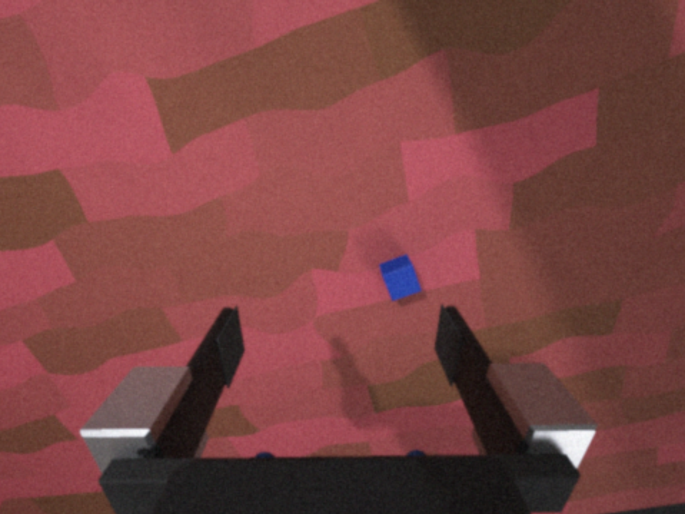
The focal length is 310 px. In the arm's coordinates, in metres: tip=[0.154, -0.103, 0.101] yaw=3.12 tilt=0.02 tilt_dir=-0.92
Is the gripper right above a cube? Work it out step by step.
Cube: at (399, 277)
Spot straight below the gripper: (340, 251)
Offset right in the picture ≈ 0.040 m
Offset up in the picture ≈ -0.010 m
Picture right, in the arm's axes = (cos(yaw), sin(yaw)) = (cos(3.12), sin(3.12)) = (-1.000, 0.022)
Picture up, in the arm's axes = (-sin(yaw), cos(yaw)) = (-0.022, -1.000)
Move = offset right × picture right + offset up × picture up = 0.040 × (-1.000, 0.022) + (-0.010) × (-0.022, -1.000) = (-0.040, 0.011) m
New position = tip + move = (0.154, -0.103) + (-0.040, 0.011) = (0.114, -0.092) m
Distance to move = √((-0.040)² + 0.011²) = 0.041 m
Lined up (within 0.02 m)? 0.041 ≥ 0.02, so no
